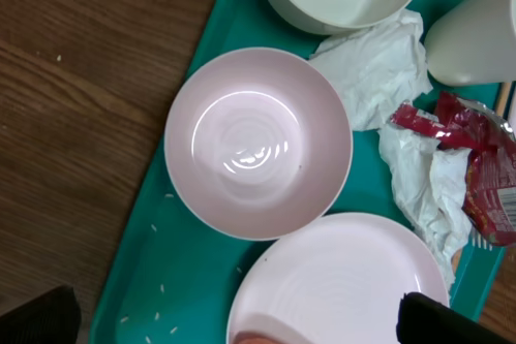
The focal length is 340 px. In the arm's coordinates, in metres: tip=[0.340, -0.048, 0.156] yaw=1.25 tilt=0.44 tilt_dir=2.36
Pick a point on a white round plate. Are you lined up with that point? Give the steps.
White round plate: at (327, 283)
Going straight down, the gripper lands at: (194, 218)
Gap right in the picture ≈ 0.108 m
Gap up in the picture ≈ -0.056 m
Picture right, in the arm's axes = (cos(yaw), sin(yaw)) = (cos(1.25), sin(1.25)) = (0.315, 0.949)
Picture up, in the arm's axes = (-sin(yaw), cos(yaw)) = (-0.949, 0.315)
Move = gap right × picture right + gap up × picture up = 0.108 × (0.315, 0.949) + (-0.056) × (-0.949, 0.315) = (0.087, 0.085) m
Goal = tip + move = (0.340, -0.048) + (0.087, 0.085) = (0.427, 0.037) m
Length of the move = √(0.087² + 0.085²) = 0.122 m
Lined up (within 0.02 m)? 0.122 ≥ 0.02, so no
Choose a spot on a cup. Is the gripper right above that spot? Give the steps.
Cup: at (497, 40)
Going straight down, the gripper lands at: (194, 218)
Gap right in the picture ≈ 0.177 m
Gap up in the picture ≈ 0.118 m
Picture right, in the arm's axes = (cos(yaw), sin(yaw)) = (cos(1.25), sin(1.25)) = (0.315, 0.949)
Picture up, in the arm's axes = (-sin(yaw), cos(yaw)) = (-0.949, 0.315)
Move = gap right × picture right + gap up × picture up = 0.177 × (0.315, 0.949) + 0.118 × (-0.949, 0.315) = (-0.056, 0.205) m
Goal = tip + move = (0.340, -0.048) + (-0.056, 0.205) = (0.284, 0.157) m
Length of the move = √((-0.056)² + 0.205²) = 0.213 m
Lined up (within 0.02 m)? 0.213 ≥ 0.02, so no
